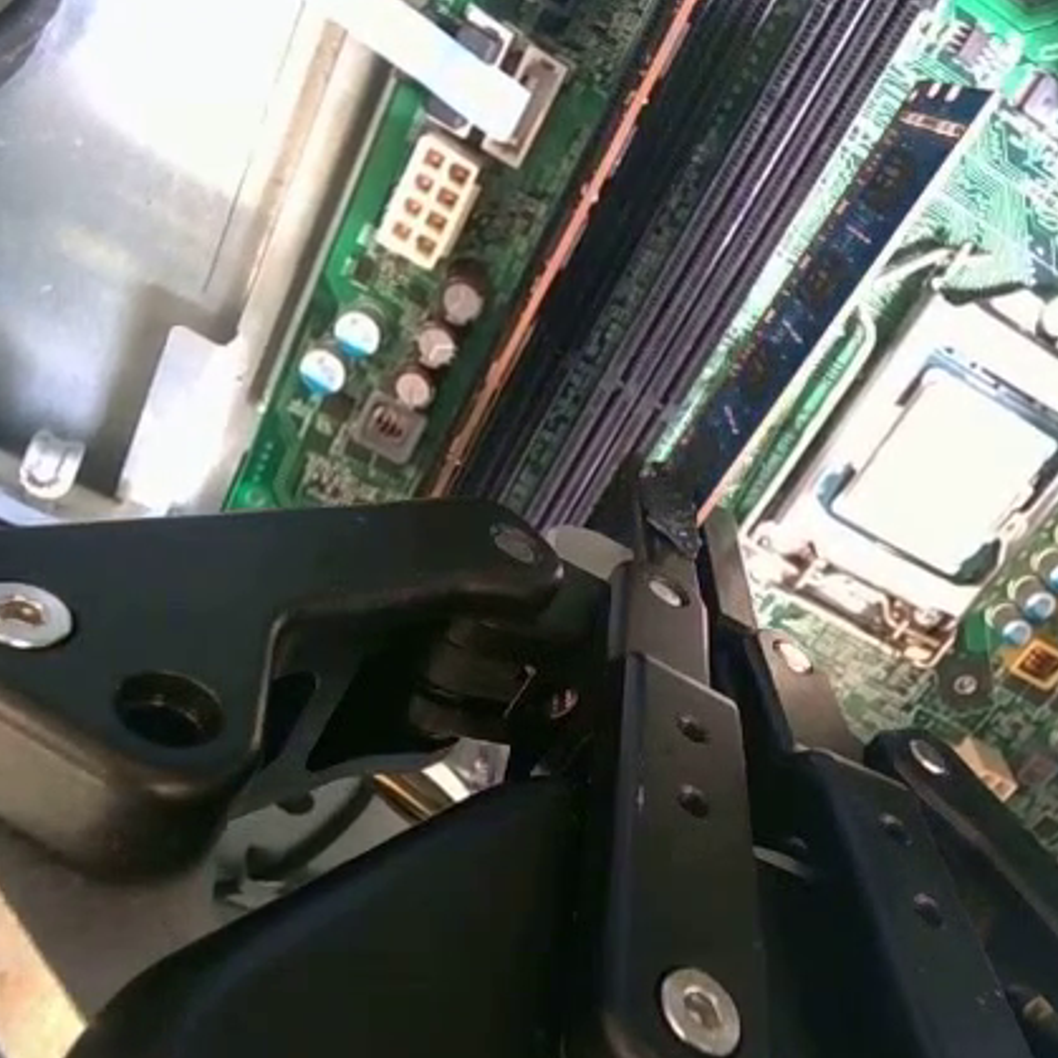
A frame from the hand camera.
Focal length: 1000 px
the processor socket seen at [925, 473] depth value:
0.191 m
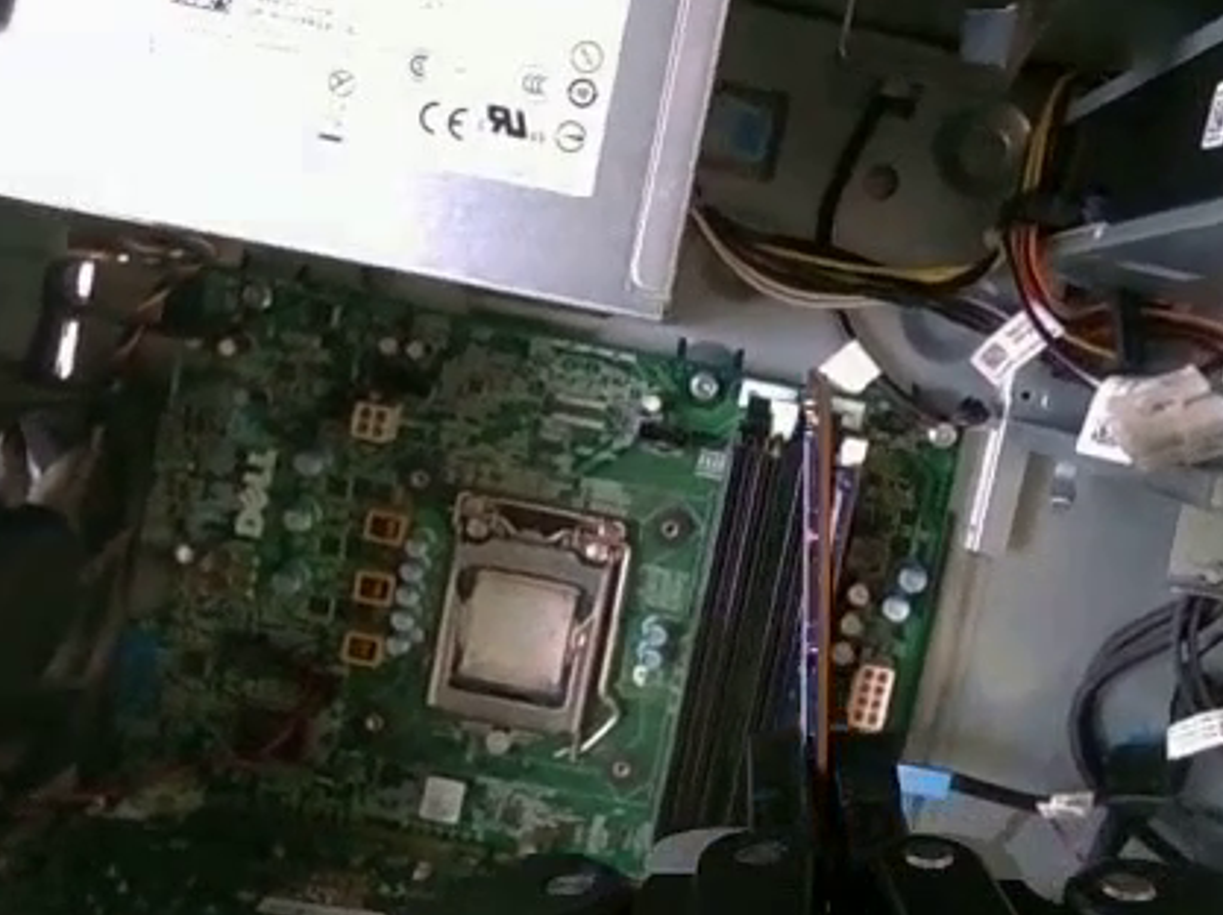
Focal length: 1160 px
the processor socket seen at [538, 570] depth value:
0.341 m
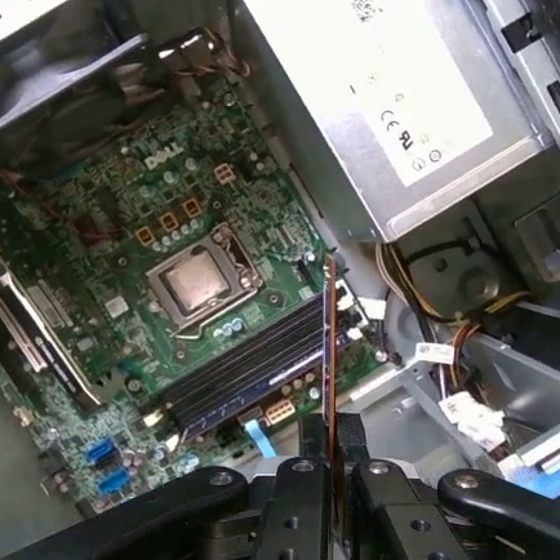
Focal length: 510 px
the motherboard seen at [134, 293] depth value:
0.349 m
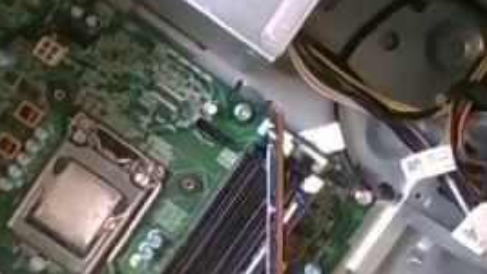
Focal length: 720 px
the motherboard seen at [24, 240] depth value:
0.346 m
